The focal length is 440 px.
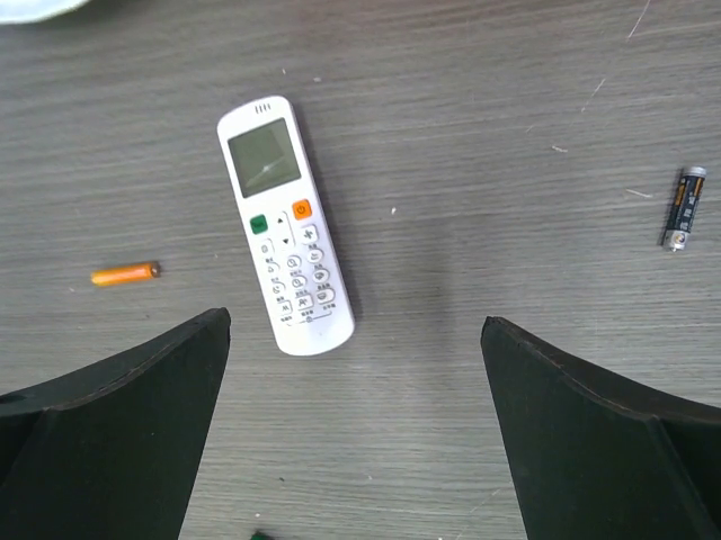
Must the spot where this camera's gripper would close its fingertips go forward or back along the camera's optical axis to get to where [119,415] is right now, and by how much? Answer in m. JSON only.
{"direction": "back", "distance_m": 0.066}

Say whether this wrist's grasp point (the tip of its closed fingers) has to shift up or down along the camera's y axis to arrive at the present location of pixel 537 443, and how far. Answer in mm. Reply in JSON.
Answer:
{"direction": "down", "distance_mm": 22}

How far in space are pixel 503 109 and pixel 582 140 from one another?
45 millimetres

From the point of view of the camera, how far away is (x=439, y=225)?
0.814 ft

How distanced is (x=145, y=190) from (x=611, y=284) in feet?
0.92

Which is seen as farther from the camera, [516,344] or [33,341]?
[33,341]

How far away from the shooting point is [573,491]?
0.09 meters

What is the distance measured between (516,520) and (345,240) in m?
0.18

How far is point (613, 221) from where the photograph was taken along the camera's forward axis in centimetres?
23.3

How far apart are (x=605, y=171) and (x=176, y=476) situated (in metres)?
0.24

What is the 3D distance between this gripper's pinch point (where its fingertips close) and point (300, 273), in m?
0.10

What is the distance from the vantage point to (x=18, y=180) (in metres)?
0.29

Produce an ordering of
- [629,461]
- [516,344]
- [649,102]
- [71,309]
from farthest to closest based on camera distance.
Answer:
[71,309]
[649,102]
[516,344]
[629,461]

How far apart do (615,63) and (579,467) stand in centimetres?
22.9

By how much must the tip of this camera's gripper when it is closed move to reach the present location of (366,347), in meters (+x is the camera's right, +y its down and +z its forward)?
(0.005, 0.027, 0.107)

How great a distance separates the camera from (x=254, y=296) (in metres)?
0.27

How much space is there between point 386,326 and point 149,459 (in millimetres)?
170

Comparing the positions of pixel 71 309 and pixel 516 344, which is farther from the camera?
pixel 71 309

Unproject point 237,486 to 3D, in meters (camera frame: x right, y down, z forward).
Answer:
(-0.077, 0.134, 0.271)

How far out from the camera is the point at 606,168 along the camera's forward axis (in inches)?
9.17

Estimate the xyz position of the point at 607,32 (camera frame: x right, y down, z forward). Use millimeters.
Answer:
(130, -126, 231)

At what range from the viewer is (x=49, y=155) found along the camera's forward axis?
0.29 metres

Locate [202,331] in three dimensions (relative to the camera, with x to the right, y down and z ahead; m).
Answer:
(-0.046, 0.018, 0.126)

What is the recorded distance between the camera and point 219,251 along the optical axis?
27.1 centimetres

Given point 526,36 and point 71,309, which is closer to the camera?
point 526,36

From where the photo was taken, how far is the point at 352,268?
257 mm

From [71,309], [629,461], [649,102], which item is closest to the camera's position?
[629,461]
